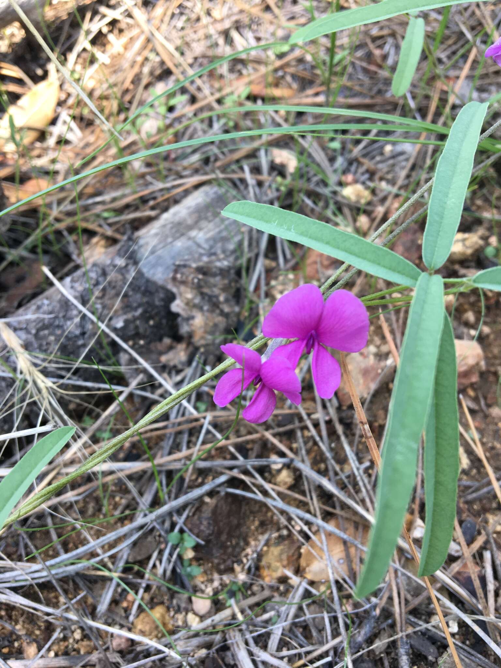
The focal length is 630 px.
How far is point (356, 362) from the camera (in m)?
0.188
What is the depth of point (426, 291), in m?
0.111
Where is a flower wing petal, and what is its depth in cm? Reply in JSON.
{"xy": [295, 313], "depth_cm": 12.1}
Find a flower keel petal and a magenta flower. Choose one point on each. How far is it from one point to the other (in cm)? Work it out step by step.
Flower keel petal: pixel (325, 372), depth ≈ 12.4 cm
Magenta flower: pixel (318, 330), depth ≈ 12.7 cm
Gap across the image ≈ 0.8 cm
Depth gap = 12.7 - 12.4 = 0.3 cm
Total distance = √(gap across the image² + depth gap²) = √(0.8² + 0.3²) = 0.9 cm
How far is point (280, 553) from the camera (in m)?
0.165
